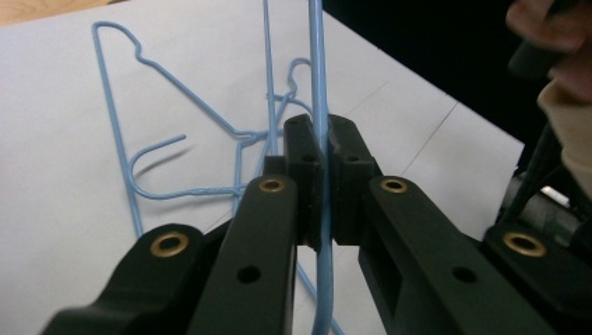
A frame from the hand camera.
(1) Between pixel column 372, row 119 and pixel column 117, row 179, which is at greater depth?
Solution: pixel column 372, row 119
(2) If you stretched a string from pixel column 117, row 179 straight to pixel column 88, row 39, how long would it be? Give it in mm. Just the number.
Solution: 183
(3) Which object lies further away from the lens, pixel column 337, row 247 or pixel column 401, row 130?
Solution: pixel column 401, row 130
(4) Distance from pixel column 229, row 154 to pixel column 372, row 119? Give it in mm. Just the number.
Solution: 182
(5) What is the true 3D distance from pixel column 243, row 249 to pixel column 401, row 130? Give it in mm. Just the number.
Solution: 347
